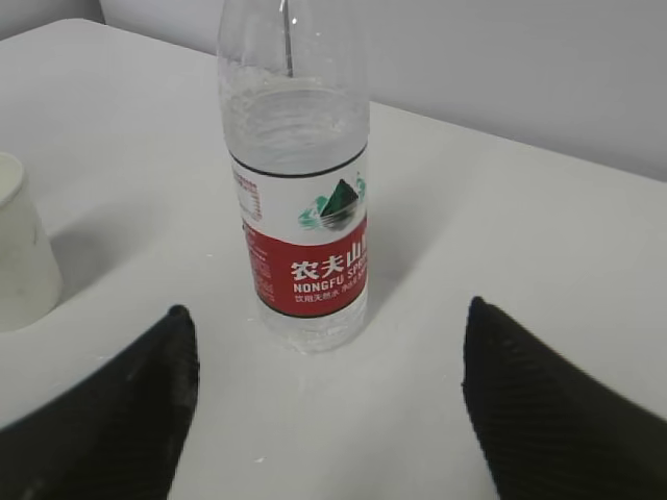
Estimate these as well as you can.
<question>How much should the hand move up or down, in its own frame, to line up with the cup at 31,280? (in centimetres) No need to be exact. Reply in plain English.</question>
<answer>The gripper's vertical error to the cup at 31,280, expressed in its own frame, is 8 centimetres down.</answer>
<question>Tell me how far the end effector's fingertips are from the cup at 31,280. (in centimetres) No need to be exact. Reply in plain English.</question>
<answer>The gap from the gripper tips to the cup at 31,280 is around 26 centimetres.</answer>
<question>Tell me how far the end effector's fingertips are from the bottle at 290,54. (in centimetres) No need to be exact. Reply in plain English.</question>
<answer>The gap from the gripper tips to the bottle at 290,54 is around 12 centimetres.</answer>
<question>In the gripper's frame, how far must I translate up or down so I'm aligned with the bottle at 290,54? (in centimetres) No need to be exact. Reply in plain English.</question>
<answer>The TCP, moving up or down in the gripper's frame to center on the bottle at 290,54, needs to go 5 centimetres up.</answer>
